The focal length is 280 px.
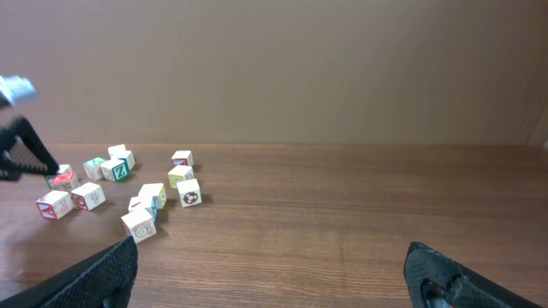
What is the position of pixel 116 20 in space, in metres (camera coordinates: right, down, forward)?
(-0.304, -0.261, 0.541)

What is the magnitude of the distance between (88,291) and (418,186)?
0.488m

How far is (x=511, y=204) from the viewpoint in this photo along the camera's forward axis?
41.0 centimetres

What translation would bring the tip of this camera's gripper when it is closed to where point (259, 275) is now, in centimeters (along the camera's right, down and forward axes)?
(-1.3, 10.2, 21.6)

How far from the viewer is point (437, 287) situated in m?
0.077

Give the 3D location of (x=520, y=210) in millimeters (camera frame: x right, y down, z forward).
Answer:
(361, 82, 399)

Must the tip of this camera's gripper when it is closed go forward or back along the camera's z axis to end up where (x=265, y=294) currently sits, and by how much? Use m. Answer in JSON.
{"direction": "forward", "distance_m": 0.193}

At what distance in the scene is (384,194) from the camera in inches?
17.43

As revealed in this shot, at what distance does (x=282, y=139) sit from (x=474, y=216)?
14.97 inches

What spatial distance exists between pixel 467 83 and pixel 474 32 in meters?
0.095

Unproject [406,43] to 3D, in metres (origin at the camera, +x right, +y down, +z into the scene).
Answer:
(0.256, -0.209, 0.522)

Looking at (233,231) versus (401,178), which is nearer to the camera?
(233,231)

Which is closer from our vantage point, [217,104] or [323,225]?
[323,225]

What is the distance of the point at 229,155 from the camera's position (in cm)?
58.9

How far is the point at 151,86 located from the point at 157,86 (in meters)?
0.014

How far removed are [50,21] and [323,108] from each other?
1.906 feet

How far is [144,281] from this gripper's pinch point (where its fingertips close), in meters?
0.275

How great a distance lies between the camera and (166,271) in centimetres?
31.8

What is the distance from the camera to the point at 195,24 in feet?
1.752

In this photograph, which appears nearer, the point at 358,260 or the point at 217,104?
the point at 358,260

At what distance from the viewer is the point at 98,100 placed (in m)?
0.622

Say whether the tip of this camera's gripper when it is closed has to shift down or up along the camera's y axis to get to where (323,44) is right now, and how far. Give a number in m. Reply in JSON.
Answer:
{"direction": "up", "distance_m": 0.244}

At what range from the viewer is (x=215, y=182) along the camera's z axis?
1.605 ft

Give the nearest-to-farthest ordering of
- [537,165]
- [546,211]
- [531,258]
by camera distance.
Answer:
[531,258]
[546,211]
[537,165]

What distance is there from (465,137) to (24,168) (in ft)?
2.504

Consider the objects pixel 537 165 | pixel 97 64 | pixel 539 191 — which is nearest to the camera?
pixel 539 191

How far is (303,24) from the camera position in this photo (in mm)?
520
